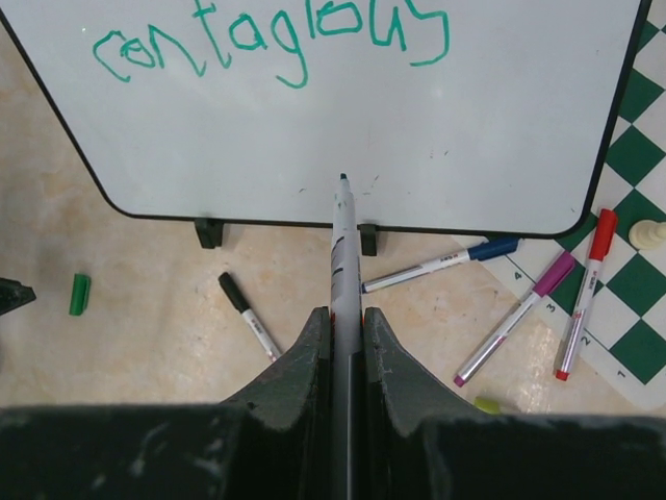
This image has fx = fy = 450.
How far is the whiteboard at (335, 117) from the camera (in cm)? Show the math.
Physical span ≈ 41.4 cm
Endpoints: (60, 117), (614, 117)
Span in the image = 614 - 60 = 554 px
Distance = focal length · physical span / span in the image = 450 · 41.4 / 554 = 33.6 cm
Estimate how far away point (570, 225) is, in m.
0.34
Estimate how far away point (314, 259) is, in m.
0.41
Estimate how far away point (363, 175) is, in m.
0.35
